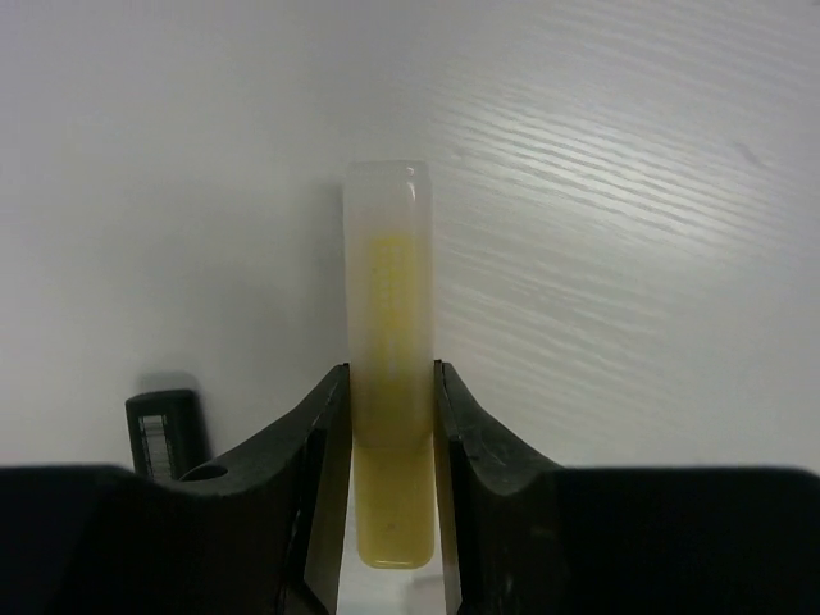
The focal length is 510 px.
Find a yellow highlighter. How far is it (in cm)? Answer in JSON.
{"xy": [387, 283], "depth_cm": 13.9}
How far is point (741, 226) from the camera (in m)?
0.165
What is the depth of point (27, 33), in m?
0.159
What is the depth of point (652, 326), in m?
0.172
